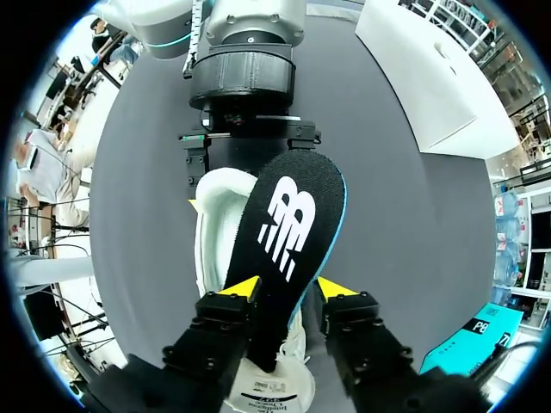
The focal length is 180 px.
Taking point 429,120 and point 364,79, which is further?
point 364,79

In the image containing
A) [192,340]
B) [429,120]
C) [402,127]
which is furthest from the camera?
[402,127]

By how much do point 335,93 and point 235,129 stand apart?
0.196m

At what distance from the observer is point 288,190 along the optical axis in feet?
0.328

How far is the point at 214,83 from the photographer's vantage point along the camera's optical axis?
69 millimetres

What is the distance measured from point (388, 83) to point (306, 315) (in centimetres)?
42.6

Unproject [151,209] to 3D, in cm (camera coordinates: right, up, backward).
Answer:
(-20.8, 0.3, -21.6)

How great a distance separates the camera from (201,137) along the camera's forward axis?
0.471ft

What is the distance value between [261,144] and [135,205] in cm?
22.7

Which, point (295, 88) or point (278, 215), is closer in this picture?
point (278, 215)

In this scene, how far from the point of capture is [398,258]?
217 millimetres

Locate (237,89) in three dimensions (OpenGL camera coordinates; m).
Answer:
(-0.025, 0.060, -0.071)

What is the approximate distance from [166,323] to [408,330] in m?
0.399

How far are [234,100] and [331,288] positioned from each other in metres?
0.119

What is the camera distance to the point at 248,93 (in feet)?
0.241

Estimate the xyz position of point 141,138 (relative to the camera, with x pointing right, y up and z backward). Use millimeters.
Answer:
(-268, 133, -228)

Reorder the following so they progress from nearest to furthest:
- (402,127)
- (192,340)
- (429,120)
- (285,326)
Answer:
(192,340)
(285,326)
(429,120)
(402,127)

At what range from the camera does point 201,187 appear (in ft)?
0.353

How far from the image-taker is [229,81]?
6.9cm

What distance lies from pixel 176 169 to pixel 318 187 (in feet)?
0.739

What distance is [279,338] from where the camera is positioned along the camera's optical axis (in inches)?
3.79

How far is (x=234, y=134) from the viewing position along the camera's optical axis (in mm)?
148

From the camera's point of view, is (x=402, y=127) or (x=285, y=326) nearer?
(x=285, y=326)
